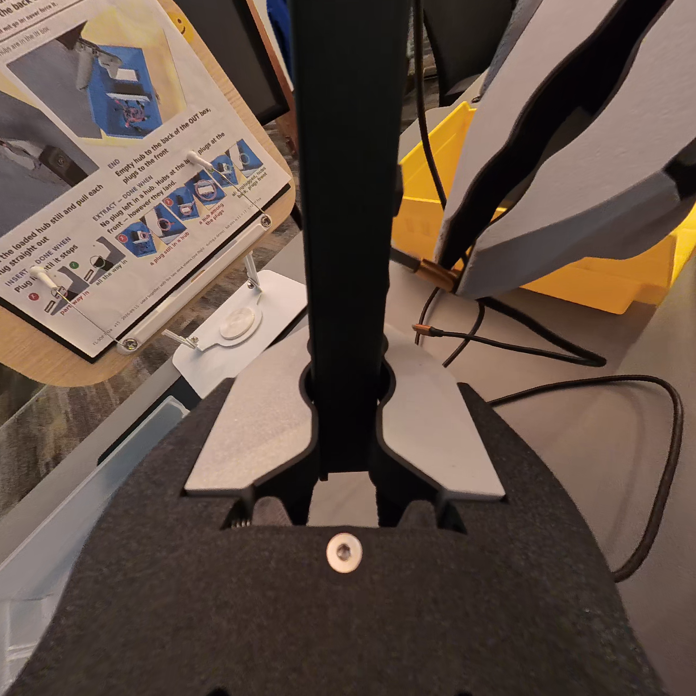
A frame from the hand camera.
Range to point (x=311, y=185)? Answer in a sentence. The camera is separated from point (x=311, y=185) by 62 millimeters.
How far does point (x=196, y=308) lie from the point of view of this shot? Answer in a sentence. From the lens, point (x=196, y=308) is about 1975 millimeters away.
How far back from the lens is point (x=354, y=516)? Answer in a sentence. The camera sees point (x=354, y=516) at a depth of 258 millimeters.
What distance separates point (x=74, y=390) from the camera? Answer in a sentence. The distance from the camera to point (x=74, y=390) comes out to 1967 millimeters.
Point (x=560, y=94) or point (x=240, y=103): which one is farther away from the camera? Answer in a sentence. For point (x=560, y=94) versus point (x=240, y=103), the deeper object is point (x=240, y=103).
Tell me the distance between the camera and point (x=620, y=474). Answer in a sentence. Point (x=620, y=474) lies at roughly 212 millimeters from the camera.
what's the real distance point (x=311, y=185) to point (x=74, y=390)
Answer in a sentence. Point (x=311, y=185) and point (x=74, y=390) are 2663 millimeters apart.
